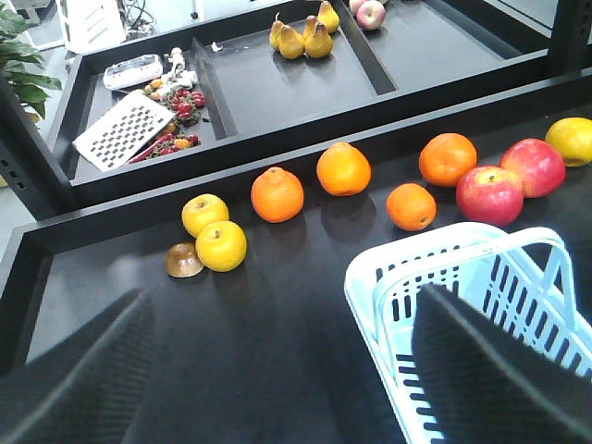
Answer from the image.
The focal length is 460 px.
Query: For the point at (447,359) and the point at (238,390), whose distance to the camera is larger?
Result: The point at (238,390)
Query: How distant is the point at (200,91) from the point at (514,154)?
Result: ~815 millimeters
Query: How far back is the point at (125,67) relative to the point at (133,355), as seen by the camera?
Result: ~1189 millimeters
